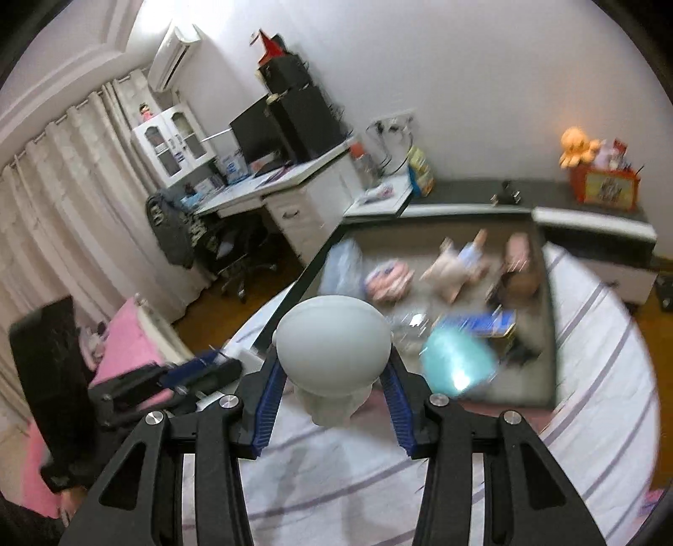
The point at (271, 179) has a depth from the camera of 1.23 metres.
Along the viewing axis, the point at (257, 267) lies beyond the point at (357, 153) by 0.85 metres.
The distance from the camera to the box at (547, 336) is 0.16 metres.
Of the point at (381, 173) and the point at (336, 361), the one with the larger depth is the point at (381, 173).
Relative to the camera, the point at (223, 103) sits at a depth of 1.53 metres.
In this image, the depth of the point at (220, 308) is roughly 2.01 metres.
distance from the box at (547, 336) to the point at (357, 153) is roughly 1.29 metres
